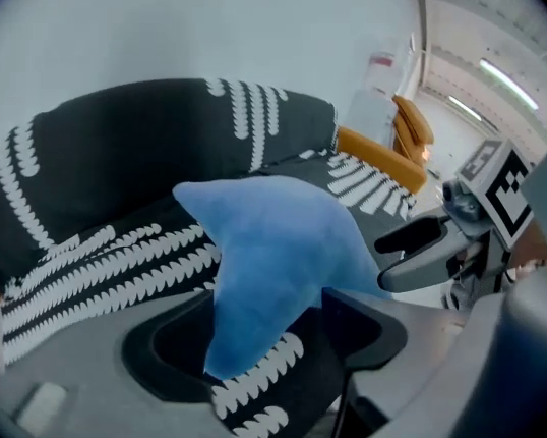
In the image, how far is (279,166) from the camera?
59.5 centimetres

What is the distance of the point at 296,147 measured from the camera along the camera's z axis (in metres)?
0.642

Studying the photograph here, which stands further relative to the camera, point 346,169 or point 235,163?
point 346,169

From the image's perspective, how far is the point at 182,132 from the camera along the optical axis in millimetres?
311

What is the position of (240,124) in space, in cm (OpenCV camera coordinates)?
(-9.7, -28.1, 41.2)

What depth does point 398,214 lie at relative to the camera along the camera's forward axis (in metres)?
0.504

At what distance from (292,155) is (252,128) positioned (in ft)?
0.824

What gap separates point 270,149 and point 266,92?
19.9cm

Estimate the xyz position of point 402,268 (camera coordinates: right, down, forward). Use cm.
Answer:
(11.7, 4.5, 11.3)

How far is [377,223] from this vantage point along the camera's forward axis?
44.3 cm

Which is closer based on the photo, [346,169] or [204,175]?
[204,175]

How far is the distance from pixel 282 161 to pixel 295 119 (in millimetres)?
181

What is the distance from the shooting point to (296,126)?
0.582 meters

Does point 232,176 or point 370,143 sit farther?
point 370,143

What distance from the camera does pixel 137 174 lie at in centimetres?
27.6

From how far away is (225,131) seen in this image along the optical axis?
390 mm

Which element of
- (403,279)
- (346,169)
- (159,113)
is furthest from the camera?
(346,169)

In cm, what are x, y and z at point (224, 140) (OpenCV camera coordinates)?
(-14.0, -22.6, 40.1)

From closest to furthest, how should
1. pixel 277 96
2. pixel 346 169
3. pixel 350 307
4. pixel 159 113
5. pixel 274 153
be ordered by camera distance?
pixel 350 307, pixel 159 113, pixel 277 96, pixel 274 153, pixel 346 169

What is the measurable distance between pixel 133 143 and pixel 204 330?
38.7 cm

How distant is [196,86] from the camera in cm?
28.0

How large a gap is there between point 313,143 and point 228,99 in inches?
19.63

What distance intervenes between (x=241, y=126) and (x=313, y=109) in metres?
0.401
